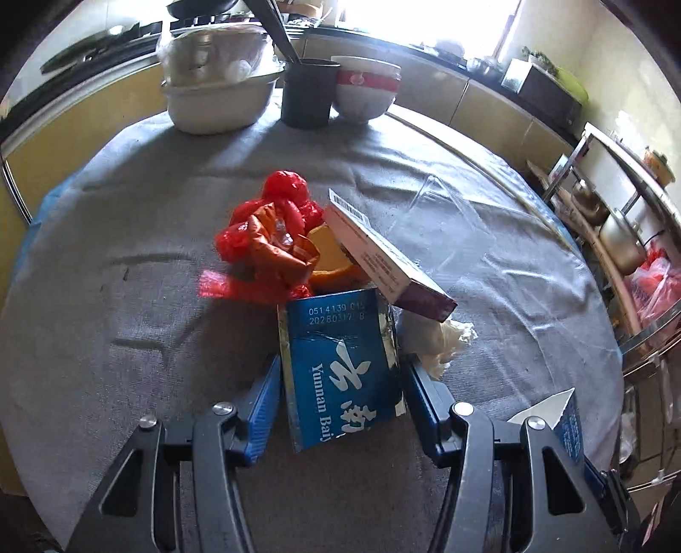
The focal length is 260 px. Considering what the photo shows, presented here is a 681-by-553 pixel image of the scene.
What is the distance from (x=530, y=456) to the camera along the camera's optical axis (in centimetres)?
4.9

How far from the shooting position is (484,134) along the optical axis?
41.98 inches

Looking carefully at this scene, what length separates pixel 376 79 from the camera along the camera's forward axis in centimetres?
28.4

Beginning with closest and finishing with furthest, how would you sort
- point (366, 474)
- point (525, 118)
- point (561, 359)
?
point (366, 474) < point (561, 359) < point (525, 118)

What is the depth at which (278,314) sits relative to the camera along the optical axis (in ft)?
0.405

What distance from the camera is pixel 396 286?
111 mm

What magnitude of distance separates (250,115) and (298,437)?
0.370 m

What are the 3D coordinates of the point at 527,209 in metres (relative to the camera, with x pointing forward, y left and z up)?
(0.349, -0.324, 0.144)

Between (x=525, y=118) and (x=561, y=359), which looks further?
(x=525, y=118)

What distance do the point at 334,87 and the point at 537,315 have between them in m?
0.390

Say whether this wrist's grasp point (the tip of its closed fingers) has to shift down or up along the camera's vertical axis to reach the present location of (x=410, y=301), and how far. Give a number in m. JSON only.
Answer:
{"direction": "up", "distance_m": 0.031}

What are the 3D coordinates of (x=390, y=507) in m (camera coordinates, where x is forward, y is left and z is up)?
(0.112, -0.029, -0.125)

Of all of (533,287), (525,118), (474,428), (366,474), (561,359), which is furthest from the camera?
(525,118)

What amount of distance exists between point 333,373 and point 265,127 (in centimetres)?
34.6

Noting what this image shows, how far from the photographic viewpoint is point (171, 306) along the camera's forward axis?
0.494ft

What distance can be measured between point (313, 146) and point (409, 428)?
31.5 centimetres

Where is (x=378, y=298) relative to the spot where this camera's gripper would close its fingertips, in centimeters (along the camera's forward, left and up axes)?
(0.1, -2.0, 3.2)

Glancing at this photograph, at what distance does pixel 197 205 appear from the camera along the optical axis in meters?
0.202

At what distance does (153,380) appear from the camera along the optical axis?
12.3 centimetres

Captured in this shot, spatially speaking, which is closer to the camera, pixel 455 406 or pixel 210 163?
pixel 455 406

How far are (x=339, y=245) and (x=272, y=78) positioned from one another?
0.932 ft

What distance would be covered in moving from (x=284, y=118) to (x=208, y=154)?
137mm

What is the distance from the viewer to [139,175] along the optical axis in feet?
0.696

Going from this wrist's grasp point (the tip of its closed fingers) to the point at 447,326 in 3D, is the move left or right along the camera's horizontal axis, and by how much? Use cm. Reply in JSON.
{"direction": "right", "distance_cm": 6.0}

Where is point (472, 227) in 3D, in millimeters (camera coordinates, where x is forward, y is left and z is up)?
(266, -151, 74)

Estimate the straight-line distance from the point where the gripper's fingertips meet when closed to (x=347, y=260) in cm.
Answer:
6.1

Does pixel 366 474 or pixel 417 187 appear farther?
pixel 417 187
